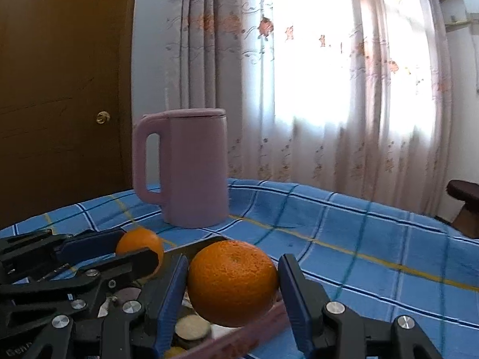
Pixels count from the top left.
Operator: Is it false that the dimpled orange at x=231, y=275 is closer to the camera than the pink jug?
Robot: No.
Operator: If a label said the pink jug is longer than the dimpled orange at x=231, y=275, would the label be inaccurate?
Robot: No.
Operator: At a constant speed, which of the pink jug or the dimpled orange at x=231, y=275 would the camera reach later if heading straight for it?
Robot: The pink jug.
